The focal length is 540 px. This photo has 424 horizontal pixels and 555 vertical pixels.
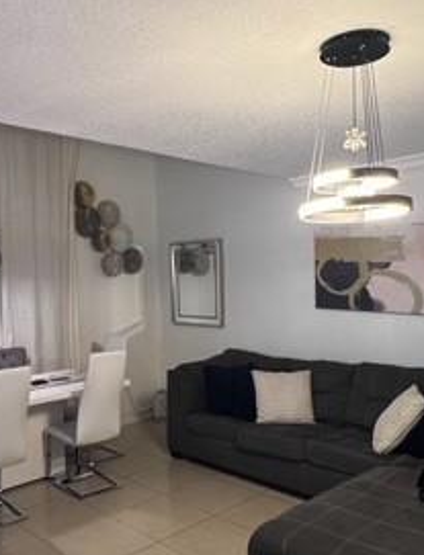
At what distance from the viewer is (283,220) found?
4.79 metres

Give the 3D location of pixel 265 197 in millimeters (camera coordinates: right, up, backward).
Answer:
(447, 709, -4919)

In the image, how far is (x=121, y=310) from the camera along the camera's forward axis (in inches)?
218

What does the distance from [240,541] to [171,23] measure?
2.67 m

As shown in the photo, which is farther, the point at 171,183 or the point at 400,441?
the point at 171,183

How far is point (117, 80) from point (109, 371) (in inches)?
80.7

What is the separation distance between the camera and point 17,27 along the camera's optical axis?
1.78m

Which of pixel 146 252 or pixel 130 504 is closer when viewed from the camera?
pixel 130 504

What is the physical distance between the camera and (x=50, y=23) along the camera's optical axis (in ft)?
5.77

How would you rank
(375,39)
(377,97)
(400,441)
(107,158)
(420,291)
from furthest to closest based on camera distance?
(107,158) → (420,291) → (400,441) → (377,97) → (375,39)

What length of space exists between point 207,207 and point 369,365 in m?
2.18

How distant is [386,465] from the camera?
3.14m

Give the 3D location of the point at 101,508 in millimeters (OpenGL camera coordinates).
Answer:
(-741, -1524, -3434)

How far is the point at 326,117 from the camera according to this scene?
3.00m

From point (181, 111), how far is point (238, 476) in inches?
106

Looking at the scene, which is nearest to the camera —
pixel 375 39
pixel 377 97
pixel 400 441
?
pixel 375 39

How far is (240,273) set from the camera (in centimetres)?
510

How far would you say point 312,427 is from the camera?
391 cm

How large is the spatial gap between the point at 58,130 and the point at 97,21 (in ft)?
4.20

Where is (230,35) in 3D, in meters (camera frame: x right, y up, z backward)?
(0.05, 0.85, -1.94)

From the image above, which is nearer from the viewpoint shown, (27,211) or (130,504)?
(130,504)

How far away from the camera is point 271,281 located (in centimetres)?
489

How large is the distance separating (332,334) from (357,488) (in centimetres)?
193
